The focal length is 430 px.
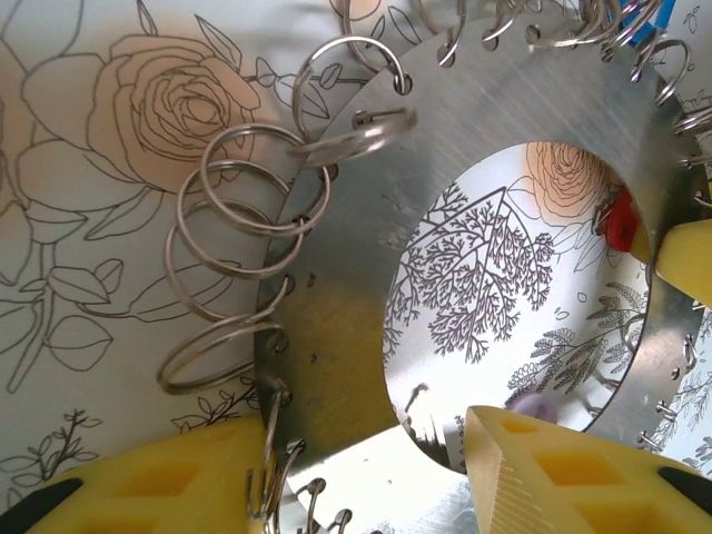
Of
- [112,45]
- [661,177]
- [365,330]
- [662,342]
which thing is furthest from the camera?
[662,342]

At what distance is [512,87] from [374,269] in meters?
0.058

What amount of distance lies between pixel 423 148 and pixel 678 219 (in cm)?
10.1

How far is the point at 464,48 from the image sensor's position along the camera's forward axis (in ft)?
0.318

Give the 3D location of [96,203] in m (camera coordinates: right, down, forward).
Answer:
(-0.043, -0.011, 0.070)

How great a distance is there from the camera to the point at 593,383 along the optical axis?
152mm

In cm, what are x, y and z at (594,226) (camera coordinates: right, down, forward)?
(7.4, -1.3, 13.7)

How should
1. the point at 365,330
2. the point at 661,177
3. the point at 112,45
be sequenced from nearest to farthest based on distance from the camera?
the point at 112,45 → the point at 365,330 → the point at 661,177

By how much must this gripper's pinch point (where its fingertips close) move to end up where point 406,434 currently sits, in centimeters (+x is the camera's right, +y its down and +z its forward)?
(1.0, 0.8, 1.6)

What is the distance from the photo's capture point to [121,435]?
0.078m

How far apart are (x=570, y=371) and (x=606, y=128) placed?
78 millimetres

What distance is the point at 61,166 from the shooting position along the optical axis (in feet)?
0.220

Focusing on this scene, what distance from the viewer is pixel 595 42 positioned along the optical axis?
11.9cm

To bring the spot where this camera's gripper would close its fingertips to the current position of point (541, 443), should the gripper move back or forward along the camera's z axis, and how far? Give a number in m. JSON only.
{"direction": "back", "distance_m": 0.022}

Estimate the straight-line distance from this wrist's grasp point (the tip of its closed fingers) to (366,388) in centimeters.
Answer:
0.9

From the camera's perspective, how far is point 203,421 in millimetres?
85

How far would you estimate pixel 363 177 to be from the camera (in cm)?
9.0

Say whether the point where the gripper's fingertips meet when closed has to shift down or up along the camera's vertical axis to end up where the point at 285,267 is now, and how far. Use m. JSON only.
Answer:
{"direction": "up", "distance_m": 0.034}

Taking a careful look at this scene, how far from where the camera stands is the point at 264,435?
86mm

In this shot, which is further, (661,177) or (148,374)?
(661,177)

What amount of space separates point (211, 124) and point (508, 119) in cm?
7.2

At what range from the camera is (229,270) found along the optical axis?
0.271 ft

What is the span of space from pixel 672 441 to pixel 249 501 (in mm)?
202

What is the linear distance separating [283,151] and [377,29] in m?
0.033

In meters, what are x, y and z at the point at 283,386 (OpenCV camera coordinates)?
(-0.016, 0.024, 0.089)

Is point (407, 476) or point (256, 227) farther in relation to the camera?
point (407, 476)

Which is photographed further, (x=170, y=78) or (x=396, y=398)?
(x=396, y=398)
